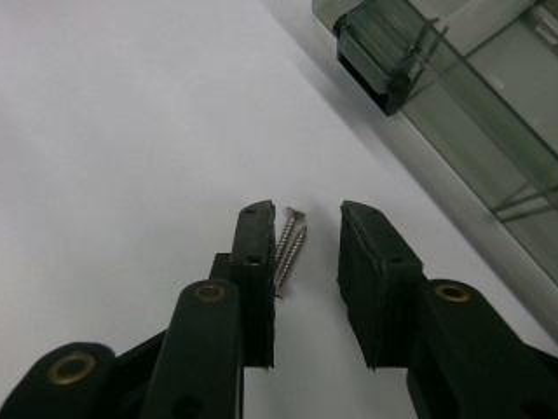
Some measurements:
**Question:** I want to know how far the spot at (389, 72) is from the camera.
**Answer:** The depth is 10.1 cm.

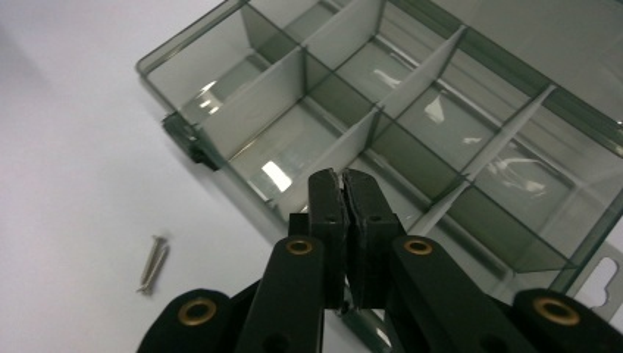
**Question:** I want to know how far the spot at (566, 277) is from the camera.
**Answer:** The depth is 11.3 cm.

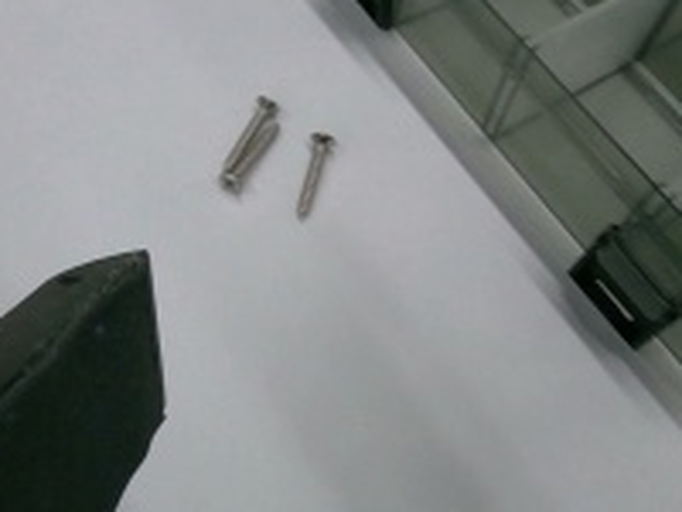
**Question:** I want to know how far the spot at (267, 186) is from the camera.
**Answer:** The depth is 19.8 cm.

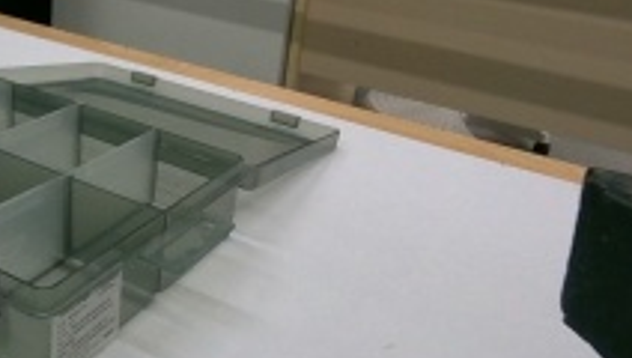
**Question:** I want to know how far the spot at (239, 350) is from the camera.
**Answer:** The depth is 23.5 cm.

